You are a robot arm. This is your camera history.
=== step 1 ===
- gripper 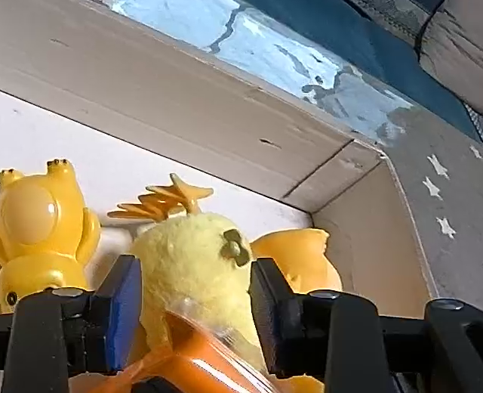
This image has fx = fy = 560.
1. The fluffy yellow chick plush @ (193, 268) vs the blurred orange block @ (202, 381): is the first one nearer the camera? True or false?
False
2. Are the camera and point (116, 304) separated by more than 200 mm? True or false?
False
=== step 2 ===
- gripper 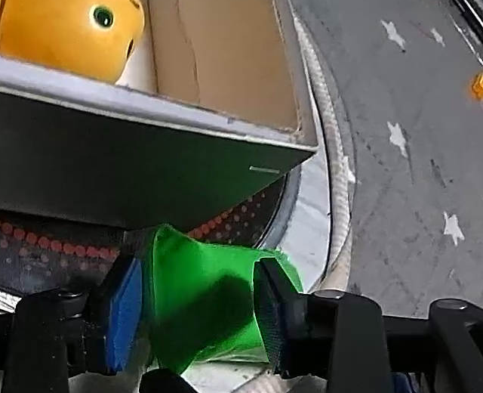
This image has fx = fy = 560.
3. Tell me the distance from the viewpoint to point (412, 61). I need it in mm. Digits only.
413
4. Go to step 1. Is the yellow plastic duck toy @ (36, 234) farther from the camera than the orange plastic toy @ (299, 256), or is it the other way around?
orange plastic toy
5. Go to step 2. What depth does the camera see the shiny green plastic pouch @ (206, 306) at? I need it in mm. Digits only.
156
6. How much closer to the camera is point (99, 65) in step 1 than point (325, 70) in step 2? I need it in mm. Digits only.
62
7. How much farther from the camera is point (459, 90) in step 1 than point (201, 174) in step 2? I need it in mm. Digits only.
1717
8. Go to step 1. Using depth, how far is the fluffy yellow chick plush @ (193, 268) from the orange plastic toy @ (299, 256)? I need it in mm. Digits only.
60
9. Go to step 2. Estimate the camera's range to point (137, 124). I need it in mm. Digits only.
122
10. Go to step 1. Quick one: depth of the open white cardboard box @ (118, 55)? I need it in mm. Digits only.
253
